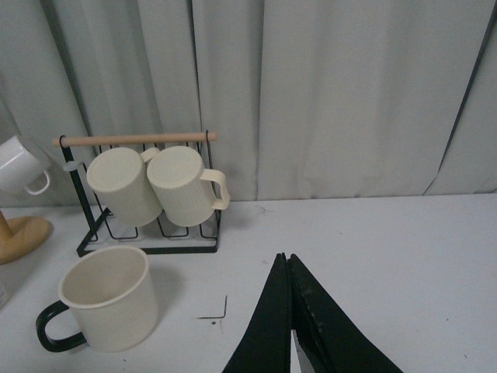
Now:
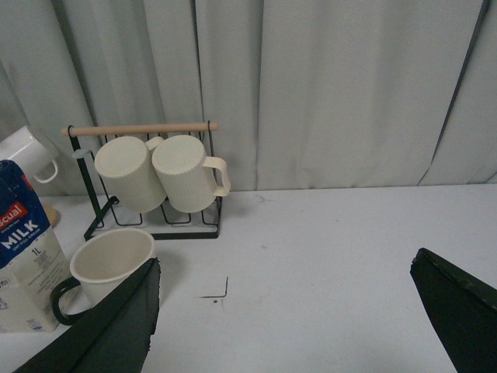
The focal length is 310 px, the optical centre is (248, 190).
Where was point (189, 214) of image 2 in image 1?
[187, 228]
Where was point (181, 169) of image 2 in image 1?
[177, 182]
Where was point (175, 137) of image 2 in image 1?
[171, 149]
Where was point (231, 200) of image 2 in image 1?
[231, 211]
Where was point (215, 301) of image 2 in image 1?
[213, 323]
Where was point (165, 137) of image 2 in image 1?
[161, 148]
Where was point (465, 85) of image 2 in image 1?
[475, 92]
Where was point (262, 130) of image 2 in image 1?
[263, 139]
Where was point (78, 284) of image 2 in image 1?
[66, 308]
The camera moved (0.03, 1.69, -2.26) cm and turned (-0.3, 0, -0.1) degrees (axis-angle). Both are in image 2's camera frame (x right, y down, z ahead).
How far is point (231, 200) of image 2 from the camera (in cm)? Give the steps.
In image 1: (231, 211)
Lens distortion: small
Without the rotation = (231, 211) rotated by (0.3, 0, 0.1) degrees = (231, 209)
Disparity in y = 209 - 200 = 9 px, too small to triangulate
Depth by eye ≈ 63.0 cm
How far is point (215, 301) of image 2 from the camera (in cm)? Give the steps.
In image 1: (213, 323)
Lens distortion: small
Without the rotation = (213, 323) rotated by (0.3, 0, 0.1) degrees = (213, 321)
Disparity in y = 321 - 301 = 20 px
Pixels from centre = 321 - 190 = 131 px
Depth = (focal length × move down - pixels from centre × move ahead) / disparity = (310 × 1.69 - 131 × (-2.26)) / 20 = (523.9 - (-296.06)) / 20 = 819.96 / 20 = 41.0 cm
